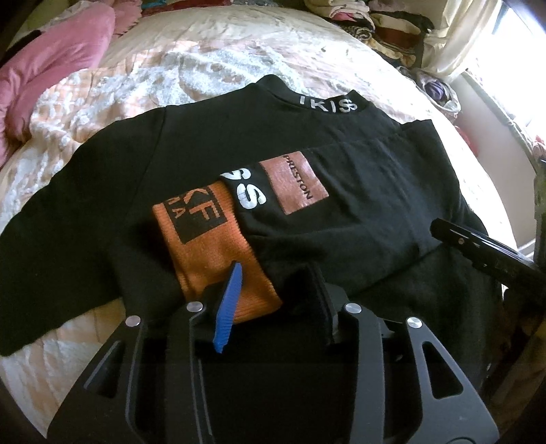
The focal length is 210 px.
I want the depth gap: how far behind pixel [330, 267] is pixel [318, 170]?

Approximately 0.039 metres.

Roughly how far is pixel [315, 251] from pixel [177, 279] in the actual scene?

I get 0.085 metres.

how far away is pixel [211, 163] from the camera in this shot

Approximately 0.149 metres.

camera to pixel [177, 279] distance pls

0.106 metres or so.

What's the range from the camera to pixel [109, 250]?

Somewhere near 0.098 metres.

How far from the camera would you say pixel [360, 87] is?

About 0.318 metres from the camera.

